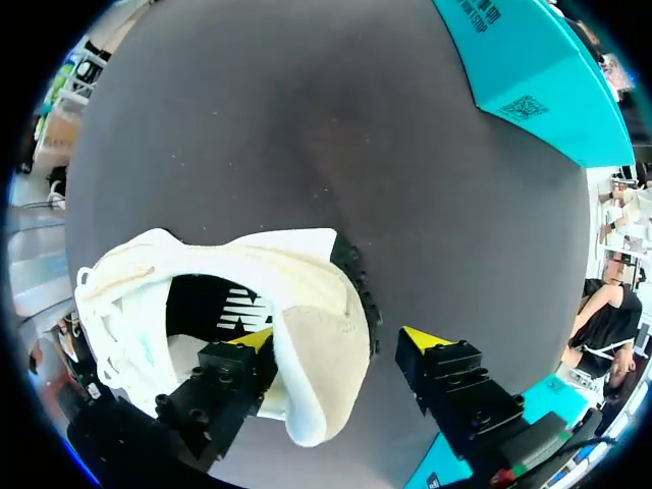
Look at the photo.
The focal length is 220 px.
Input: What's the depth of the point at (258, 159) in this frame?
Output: 145 mm
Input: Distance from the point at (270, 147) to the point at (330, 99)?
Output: 63 mm
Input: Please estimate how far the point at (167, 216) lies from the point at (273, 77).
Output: 154 mm
